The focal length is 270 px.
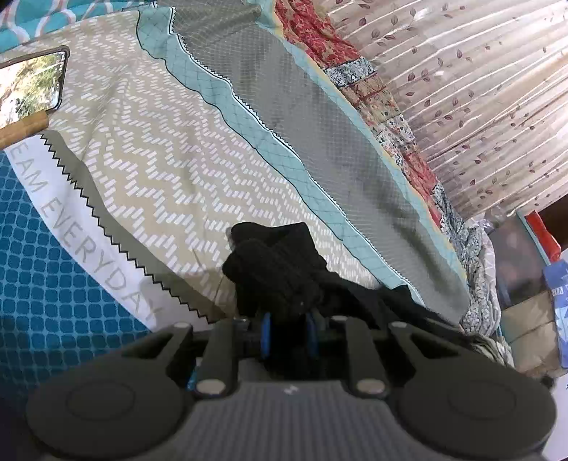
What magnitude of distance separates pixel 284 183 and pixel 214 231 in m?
0.194

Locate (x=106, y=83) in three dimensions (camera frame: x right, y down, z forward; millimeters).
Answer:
(-219, -184, 245)

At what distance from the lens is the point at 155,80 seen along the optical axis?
0.330m

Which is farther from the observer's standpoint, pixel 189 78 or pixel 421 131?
pixel 421 131

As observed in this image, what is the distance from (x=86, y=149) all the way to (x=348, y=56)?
37.74 inches

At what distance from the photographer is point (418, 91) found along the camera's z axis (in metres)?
1.098

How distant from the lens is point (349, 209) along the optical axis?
59.7cm

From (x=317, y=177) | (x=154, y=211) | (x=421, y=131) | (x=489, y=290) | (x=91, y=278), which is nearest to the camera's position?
(x=91, y=278)

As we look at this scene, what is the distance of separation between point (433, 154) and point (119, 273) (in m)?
1.535

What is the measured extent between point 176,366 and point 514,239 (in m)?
1.734

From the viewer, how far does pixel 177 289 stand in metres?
0.218

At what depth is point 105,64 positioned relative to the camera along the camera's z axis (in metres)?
0.251

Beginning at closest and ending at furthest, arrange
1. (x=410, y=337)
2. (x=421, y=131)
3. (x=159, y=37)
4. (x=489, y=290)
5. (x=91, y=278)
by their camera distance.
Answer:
(x=410, y=337)
(x=91, y=278)
(x=159, y=37)
(x=489, y=290)
(x=421, y=131)

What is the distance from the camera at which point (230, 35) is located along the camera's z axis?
0.470 meters

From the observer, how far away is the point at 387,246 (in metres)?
0.652

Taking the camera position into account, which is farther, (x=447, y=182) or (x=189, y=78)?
(x=447, y=182)

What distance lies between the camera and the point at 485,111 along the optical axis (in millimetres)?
1025

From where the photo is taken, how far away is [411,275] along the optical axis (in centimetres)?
68.1

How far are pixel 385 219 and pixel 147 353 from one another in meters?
0.713

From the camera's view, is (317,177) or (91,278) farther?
(317,177)

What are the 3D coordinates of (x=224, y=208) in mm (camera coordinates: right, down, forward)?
(-70, -27, 317)

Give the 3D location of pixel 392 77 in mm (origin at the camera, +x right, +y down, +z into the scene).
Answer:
(511, -749, 1084)

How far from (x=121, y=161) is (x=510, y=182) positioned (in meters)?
1.803
